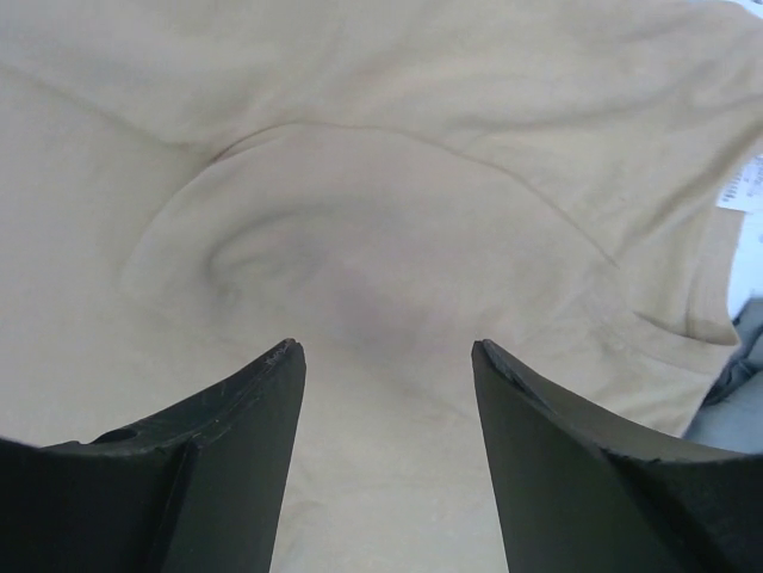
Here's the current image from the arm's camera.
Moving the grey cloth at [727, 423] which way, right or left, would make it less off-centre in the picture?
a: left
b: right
a
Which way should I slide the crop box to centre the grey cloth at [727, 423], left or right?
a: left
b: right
b
